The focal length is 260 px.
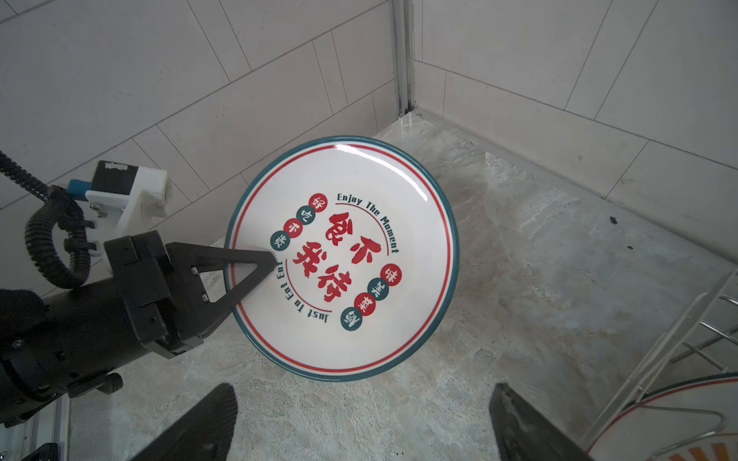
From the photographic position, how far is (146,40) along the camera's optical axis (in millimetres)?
333

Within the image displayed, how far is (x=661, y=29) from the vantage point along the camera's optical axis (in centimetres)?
28.5

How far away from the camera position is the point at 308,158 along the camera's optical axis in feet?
0.828

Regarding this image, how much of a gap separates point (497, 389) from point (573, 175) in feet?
1.426

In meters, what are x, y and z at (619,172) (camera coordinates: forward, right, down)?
(0.367, 0.326, -0.069)

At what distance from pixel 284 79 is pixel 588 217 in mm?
492

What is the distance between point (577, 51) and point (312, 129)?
40.8 cm

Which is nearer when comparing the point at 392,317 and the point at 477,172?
the point at 392,317

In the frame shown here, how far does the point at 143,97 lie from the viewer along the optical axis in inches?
13.98

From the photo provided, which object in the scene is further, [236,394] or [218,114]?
[218,114]

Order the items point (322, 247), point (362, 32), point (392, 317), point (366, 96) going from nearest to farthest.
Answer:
point (392, 317)
point (322, 247)
point (362, 32)
point (366, 96)

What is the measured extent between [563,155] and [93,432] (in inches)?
28.66

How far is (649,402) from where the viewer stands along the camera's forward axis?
239 mm

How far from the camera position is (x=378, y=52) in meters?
0.528

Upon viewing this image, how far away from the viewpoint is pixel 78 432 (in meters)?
0.295

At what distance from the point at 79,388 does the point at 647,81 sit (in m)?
0.555

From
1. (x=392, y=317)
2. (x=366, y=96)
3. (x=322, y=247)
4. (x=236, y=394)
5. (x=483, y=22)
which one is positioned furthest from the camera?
(x=366, y=96)

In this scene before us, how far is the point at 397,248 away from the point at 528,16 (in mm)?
346

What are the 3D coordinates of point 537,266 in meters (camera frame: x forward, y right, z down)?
(0.331, 0.205, 0.043)

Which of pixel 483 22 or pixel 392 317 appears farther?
pixel 483 22

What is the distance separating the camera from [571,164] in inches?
16.13

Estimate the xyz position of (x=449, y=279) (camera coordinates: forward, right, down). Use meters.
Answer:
(0.208, 0.063, 0.038)

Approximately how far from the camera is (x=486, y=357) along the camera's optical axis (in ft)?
0.917
